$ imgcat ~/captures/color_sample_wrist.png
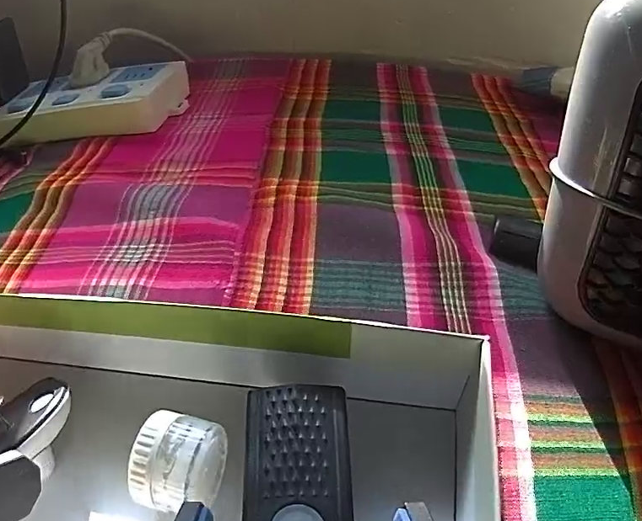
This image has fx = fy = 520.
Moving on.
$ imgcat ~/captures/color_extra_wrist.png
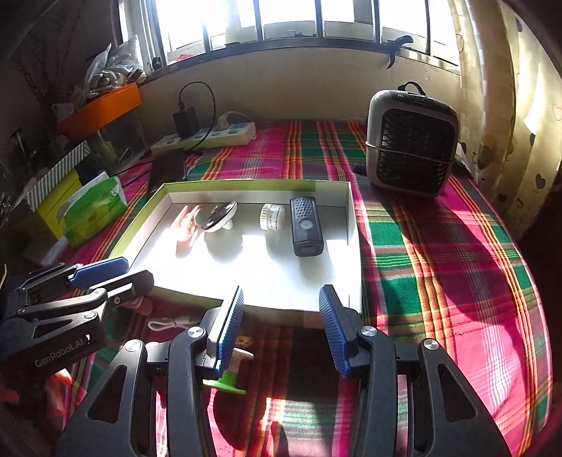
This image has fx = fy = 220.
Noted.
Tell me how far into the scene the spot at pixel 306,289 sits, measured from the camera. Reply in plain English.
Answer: 17.8 centimetres from the camera.
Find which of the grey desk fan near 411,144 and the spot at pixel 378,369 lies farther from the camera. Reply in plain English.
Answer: The grey desk fan near 411,144.
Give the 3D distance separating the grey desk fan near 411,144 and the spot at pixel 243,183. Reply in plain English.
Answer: 20.2 centimetres
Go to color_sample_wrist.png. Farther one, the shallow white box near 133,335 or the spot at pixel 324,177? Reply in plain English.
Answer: It would be the spot at pixel 324,177.
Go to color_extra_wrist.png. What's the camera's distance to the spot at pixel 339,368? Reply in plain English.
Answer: 7.1 centimetres from the camera.
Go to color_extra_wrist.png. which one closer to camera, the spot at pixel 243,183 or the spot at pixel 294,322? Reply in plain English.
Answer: the spot at pixel 294,322
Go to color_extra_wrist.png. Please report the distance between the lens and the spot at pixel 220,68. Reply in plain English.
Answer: Depth: 40.0 centimetres.
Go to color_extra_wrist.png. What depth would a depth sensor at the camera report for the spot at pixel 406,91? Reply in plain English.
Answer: I'd say 17.4 centimetres.
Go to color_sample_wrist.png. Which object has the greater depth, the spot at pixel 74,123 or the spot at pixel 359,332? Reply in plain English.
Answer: Farther: the spot at pixel 74,123
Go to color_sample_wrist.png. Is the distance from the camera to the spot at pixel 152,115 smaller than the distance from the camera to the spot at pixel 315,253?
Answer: no
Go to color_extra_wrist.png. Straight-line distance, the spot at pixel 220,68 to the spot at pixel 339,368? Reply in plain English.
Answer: 59.3 centimetres or so.
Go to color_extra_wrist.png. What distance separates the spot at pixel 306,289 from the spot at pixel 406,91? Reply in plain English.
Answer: I get 24.3 centimetres.
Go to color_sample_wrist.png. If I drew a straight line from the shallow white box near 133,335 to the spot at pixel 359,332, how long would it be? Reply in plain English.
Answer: I get 7.0 centimetres.
